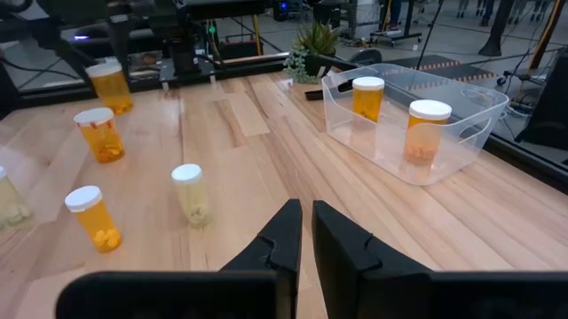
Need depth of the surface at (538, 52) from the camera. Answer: The camera is 268.2 cm from the surface at (538, 52).
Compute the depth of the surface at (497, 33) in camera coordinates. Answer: Close to 371.5 cm.
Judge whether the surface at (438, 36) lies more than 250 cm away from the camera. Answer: Yes
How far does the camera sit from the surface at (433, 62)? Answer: Its depth is about 350.3 cm.
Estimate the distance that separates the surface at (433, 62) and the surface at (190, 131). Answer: Around 381.8 cm, point to point.
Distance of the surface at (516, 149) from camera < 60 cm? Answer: Yes
